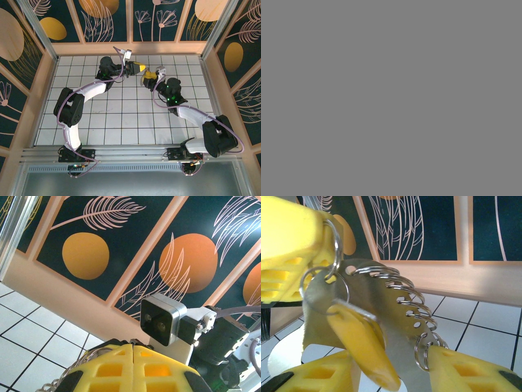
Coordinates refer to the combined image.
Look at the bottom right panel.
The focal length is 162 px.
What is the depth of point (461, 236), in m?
0.422
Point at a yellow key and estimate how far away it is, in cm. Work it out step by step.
Pixel: (363, 347)
Edge pixels: (352, 357), (382, 336)
Size in pixels = sqrt((382 - 352)^2 + (357 - 336)^2) = 37 px
Actual size: about 1.6 cm
Depth = focal length * actual size / size in pixels = 162 * 1.6 / 37 = 7.0 cm
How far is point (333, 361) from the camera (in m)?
0.072
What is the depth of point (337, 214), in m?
0.657
